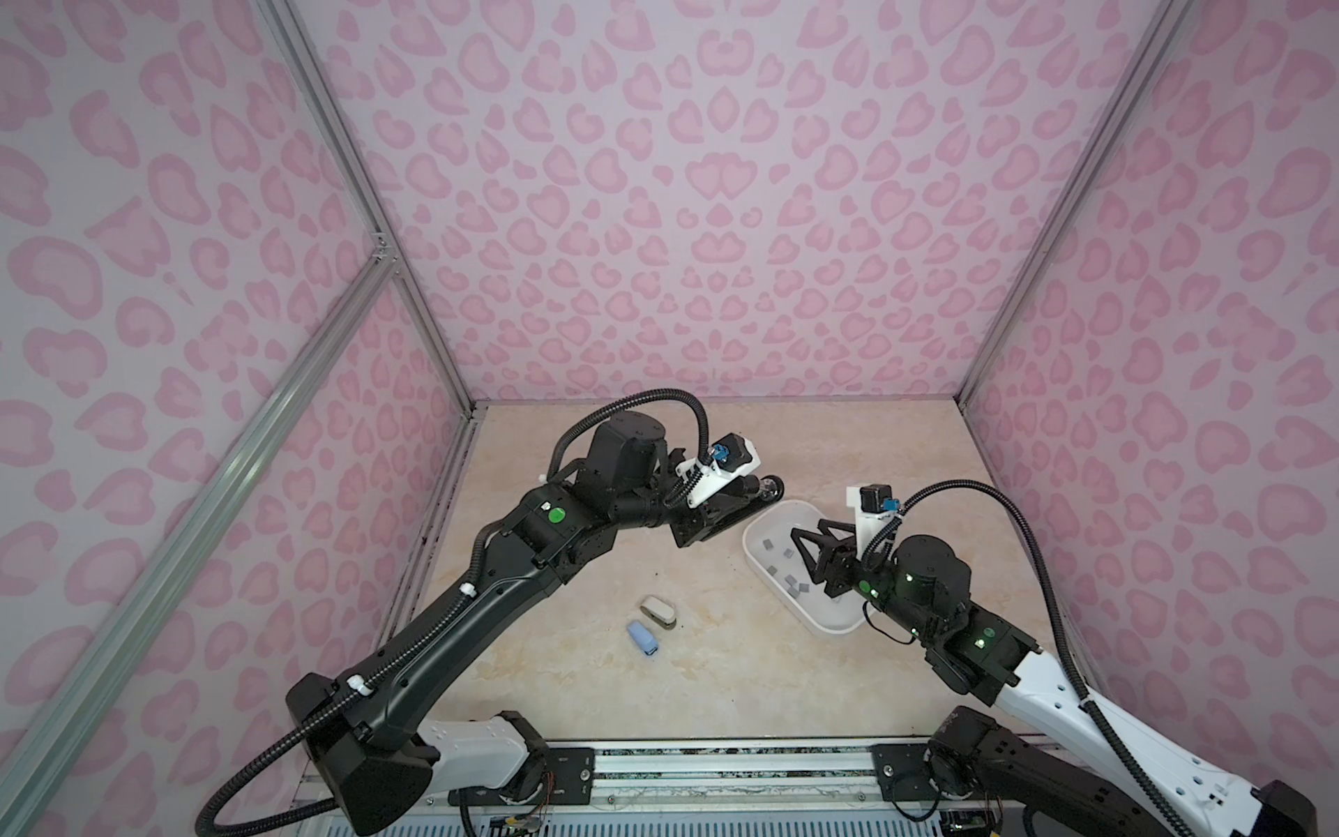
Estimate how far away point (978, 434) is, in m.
1.22
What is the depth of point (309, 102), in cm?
76.3
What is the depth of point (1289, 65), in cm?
60.0
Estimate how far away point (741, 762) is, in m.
0.76
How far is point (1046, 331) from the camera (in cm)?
100.0
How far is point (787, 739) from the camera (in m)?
0.79
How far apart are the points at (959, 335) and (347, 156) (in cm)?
118.5
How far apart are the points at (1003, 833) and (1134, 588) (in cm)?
42.6
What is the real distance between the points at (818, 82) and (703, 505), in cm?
68.1
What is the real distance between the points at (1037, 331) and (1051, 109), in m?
0.38
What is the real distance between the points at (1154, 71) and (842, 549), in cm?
81.1
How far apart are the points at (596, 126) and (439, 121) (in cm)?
24.6
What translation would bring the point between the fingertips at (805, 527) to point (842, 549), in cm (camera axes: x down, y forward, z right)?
1.4, -8.2, 2.7
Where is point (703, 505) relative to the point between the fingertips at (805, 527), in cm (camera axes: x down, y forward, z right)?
-5.1, -16.7, -15.0
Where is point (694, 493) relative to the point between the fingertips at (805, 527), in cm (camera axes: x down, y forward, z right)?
-6.4, -17.3, -15.9
